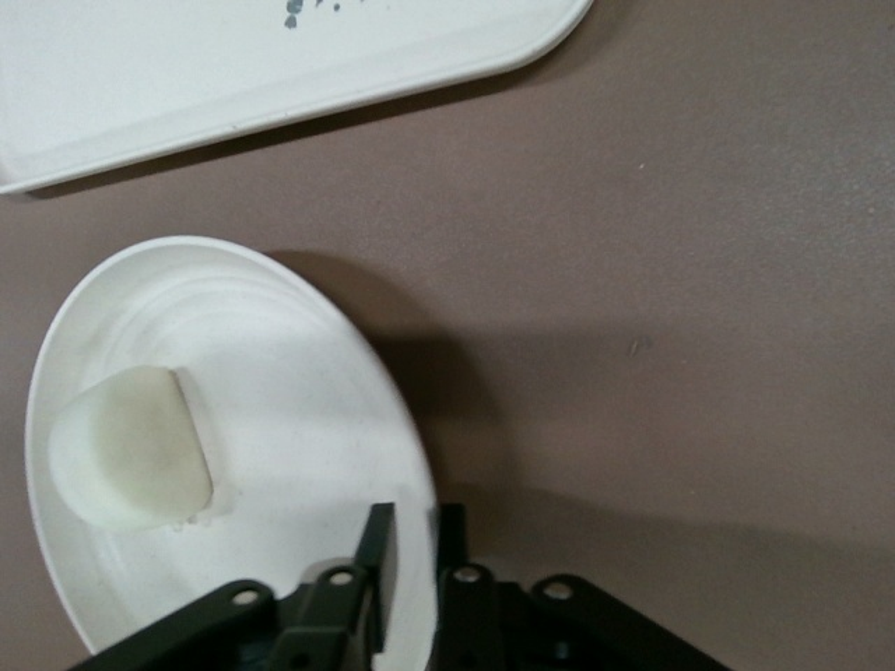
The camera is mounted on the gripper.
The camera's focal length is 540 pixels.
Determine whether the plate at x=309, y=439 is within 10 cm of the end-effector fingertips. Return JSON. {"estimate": true}
